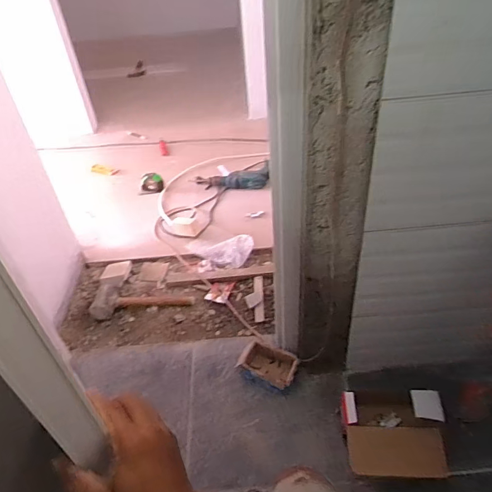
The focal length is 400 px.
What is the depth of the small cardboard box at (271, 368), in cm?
108.5
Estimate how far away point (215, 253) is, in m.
1.40
